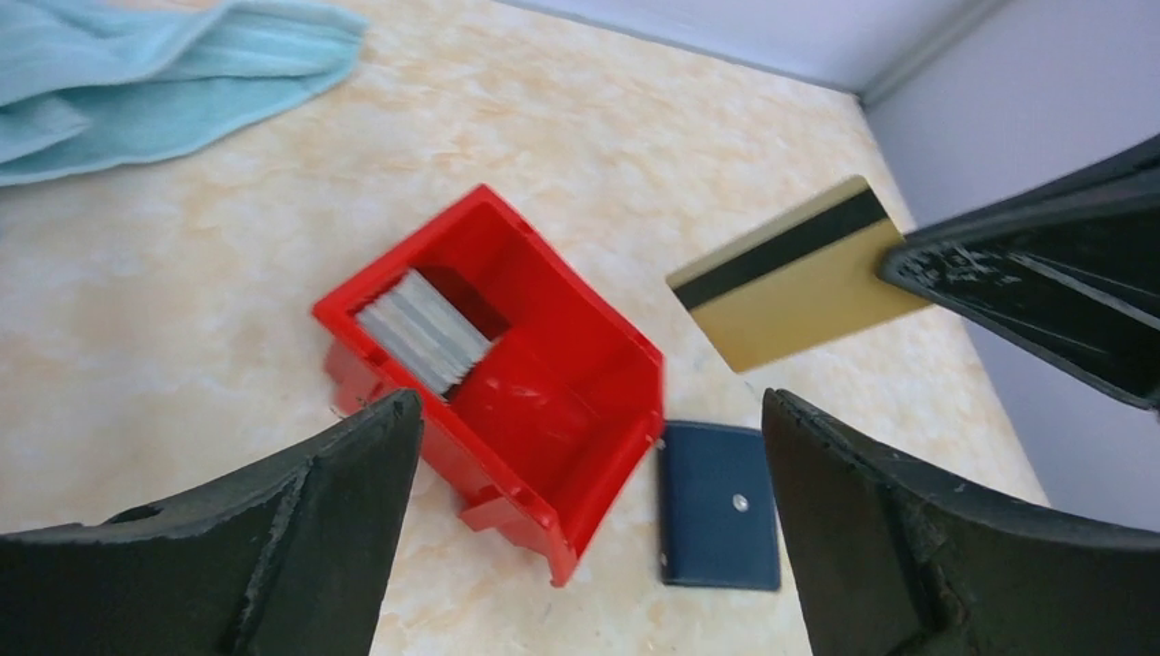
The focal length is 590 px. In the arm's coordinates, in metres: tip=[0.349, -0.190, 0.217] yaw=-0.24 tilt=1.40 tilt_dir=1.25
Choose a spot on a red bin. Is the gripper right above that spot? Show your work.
Red bin: at (542, 433)
Going straight down, the gripper lands at: (413, 534)
Offset right in the picture ≈ 0.068 m
Offset up in the picture ≈ 0.066 m
Picture right, in the arm's axes = (cos(yaw), sin(yaw)) = (cos(-0.24), sin(-0.24)) = (0.971, -0.238)
Picture up, in the arm's axes = (-sin(yaw), cos(yaw)) = (0.238, 0.971)
Move = offset right × picture right + offset up × picture up = 0.068 × (0.971, -0.238) + 0.066 × (0.238, 0.971) = (0.082, 0.048) m
Goal = tip + move = (0.349, -0.190) + (0.082, 0.048) = (0.431, -0.142) m
Length of the move = √(0.082² + 0.048²) = 0.095 m
Lined up (within 0.02 m)? 0.095 ≥ 0.02, so no
